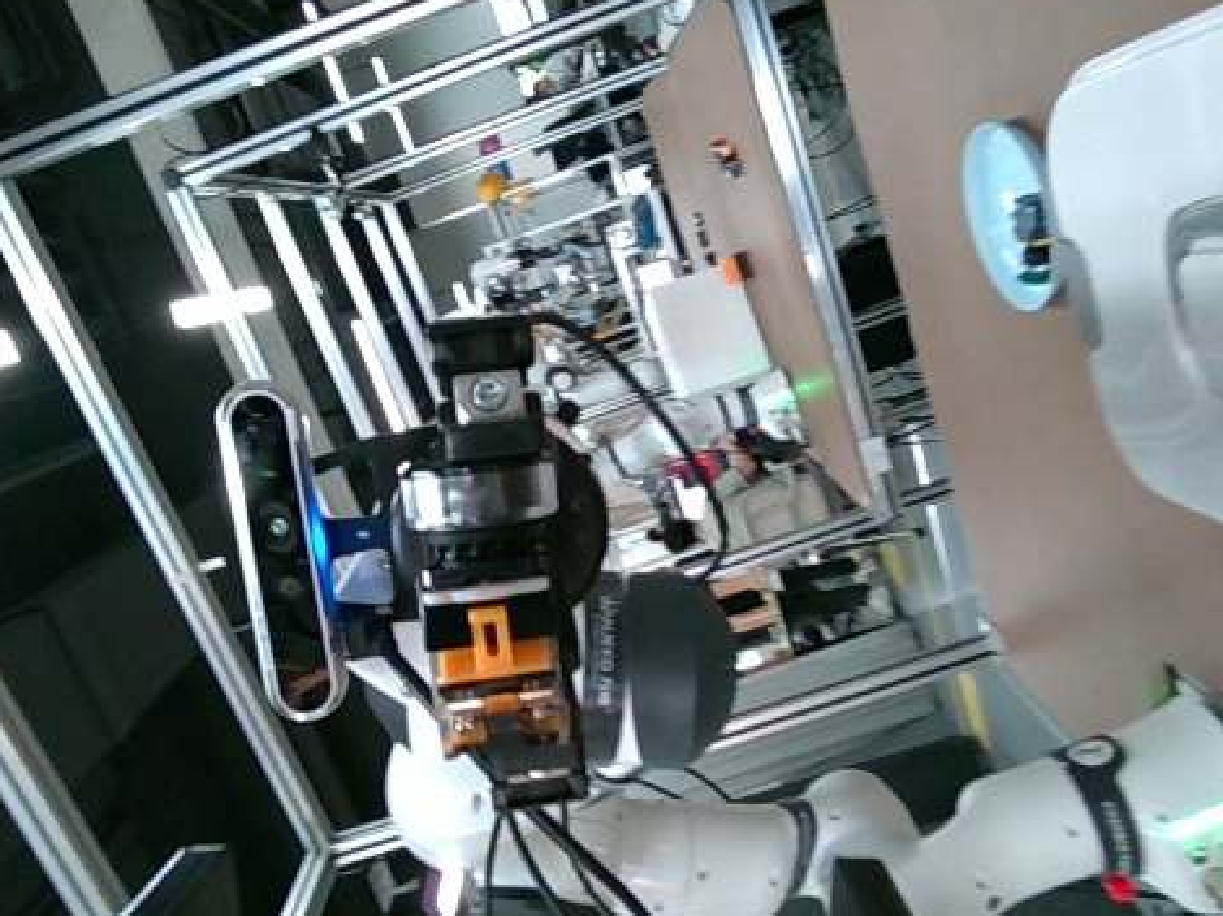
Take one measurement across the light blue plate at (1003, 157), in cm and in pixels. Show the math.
Physical size ≈ 18.0 cm
Edges: (993, 124), (1026, 311)
Size in pixels = √((1026 − 993)² + (311 − 124)²) = 190 px
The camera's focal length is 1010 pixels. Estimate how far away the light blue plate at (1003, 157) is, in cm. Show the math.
Depth = focal length × physical size / size in pixels = 1010 × 18.0 / 190 = 95.7 cm
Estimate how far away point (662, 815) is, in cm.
89.0
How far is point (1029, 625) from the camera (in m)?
1.38
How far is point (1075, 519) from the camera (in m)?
1.09
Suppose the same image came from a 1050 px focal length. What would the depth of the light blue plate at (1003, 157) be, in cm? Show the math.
Depth = focal length × physical size / size in pixels = 1050 × 18.0 / 190 = 99.5 cm
